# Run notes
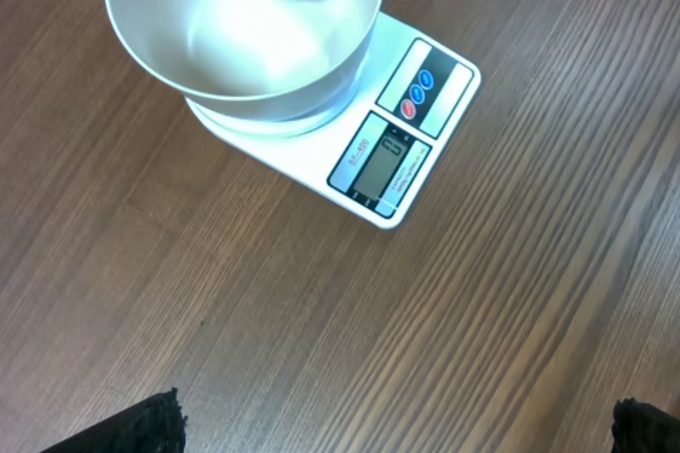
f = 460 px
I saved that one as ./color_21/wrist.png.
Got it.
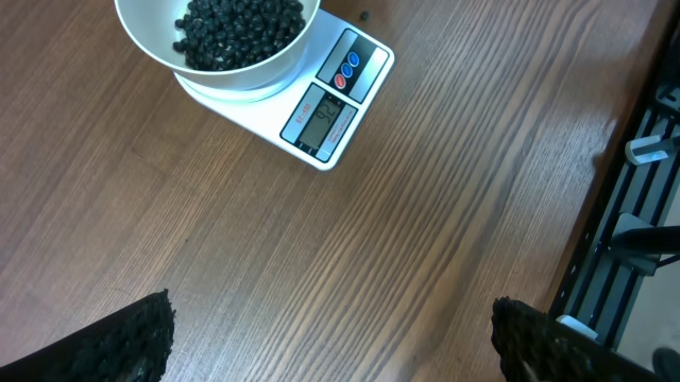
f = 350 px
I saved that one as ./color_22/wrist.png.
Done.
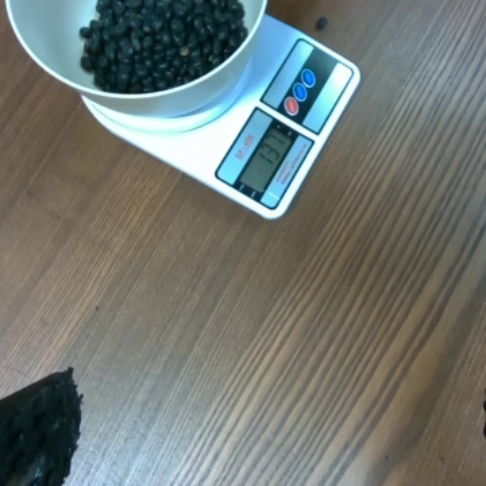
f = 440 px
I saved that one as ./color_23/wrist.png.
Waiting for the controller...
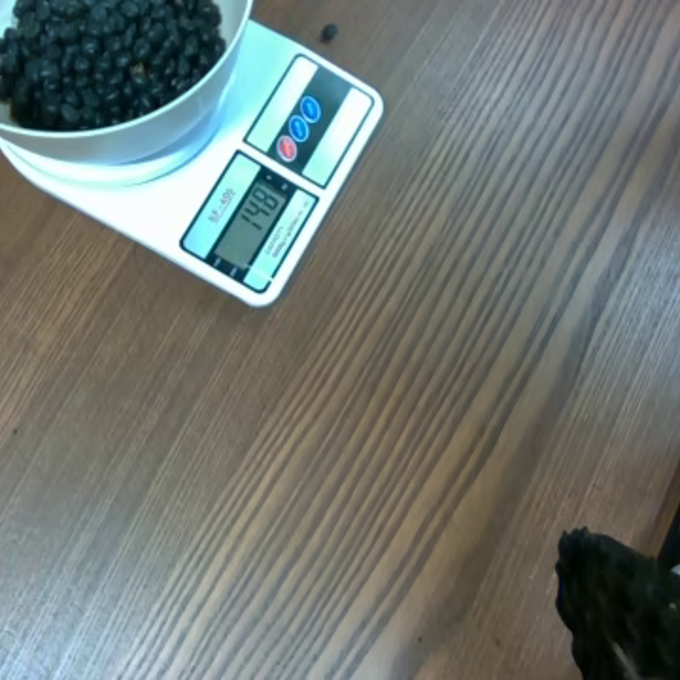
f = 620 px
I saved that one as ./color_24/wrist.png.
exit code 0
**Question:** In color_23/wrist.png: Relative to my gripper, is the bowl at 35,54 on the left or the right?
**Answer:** left

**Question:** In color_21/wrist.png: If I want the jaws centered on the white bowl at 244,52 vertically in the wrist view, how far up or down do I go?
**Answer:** up 0.060 metres

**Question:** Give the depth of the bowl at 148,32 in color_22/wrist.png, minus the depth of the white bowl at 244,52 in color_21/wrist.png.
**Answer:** -0.046 metres

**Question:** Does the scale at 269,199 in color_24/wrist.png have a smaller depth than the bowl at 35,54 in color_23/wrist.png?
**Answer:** no

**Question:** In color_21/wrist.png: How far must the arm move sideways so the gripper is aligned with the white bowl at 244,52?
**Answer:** left 0.120 metres

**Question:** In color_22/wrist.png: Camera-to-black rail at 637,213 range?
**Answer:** roughly 0.344 metres

